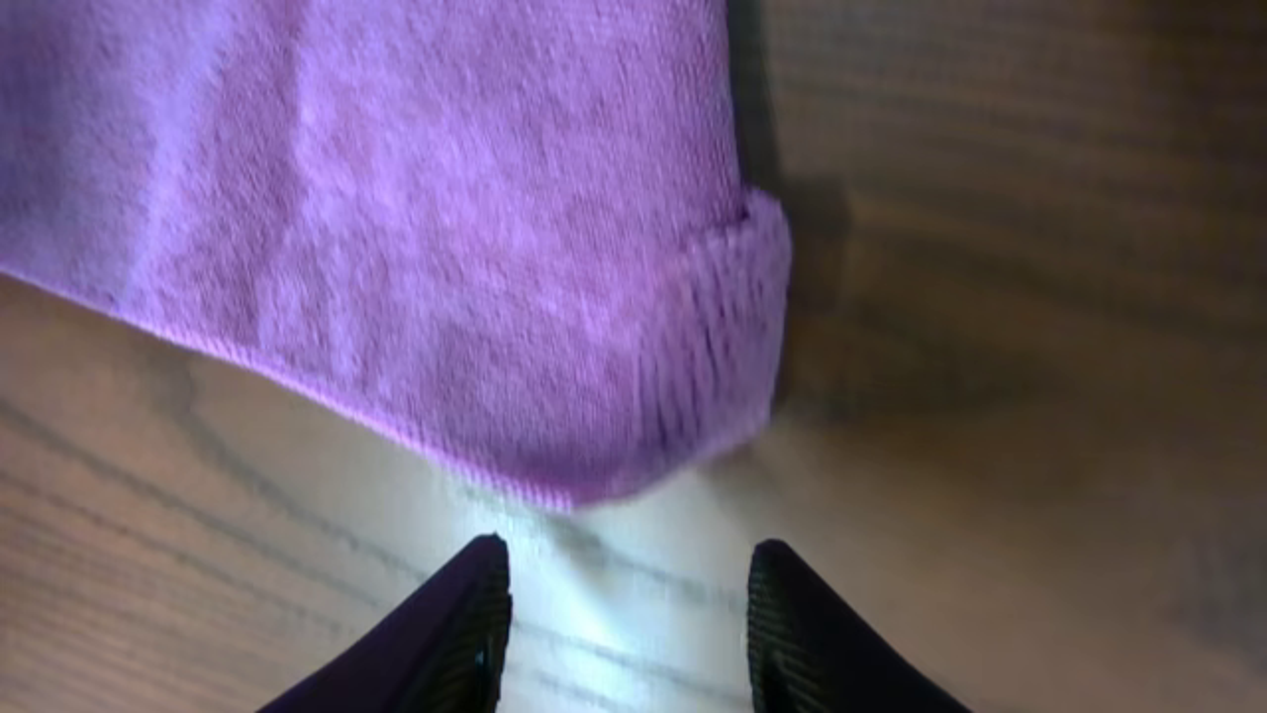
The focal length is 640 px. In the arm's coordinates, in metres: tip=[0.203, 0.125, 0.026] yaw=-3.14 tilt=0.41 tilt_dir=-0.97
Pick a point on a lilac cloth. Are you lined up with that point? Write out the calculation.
Lilac cloth: pixel (398, 197)
Where the gripper would land: (674, 503)
Offset right in the picture ~ -0.061 m
Offset up in the picture ~ 0.064 m
Picture right, in the arm's axes = (cos(yaw), sin(yaw)) = (cos(-3.14), sin(-3.14)) = (-1.000, -0.002)
Picture up, in the arm's axes = (-sin(yaw), cos(yaw)) = (0.002, -1.000)
Move = offset right * picture right + offset up * picture up = -0.061 * (-1.000, -0.002) + 0.064 * (0.002, -1.000) = (0.061, -0.064) m
New position = tip + move = (0.203, 0.125) + (0.061, -0.064) = (0.264, 0.061) m
Distance to move = sqrt(0.061**2 + (-0.064)**2) = 0.088 m
Lined up (within 0.02 m)? 0.088 >= 0.02, so no
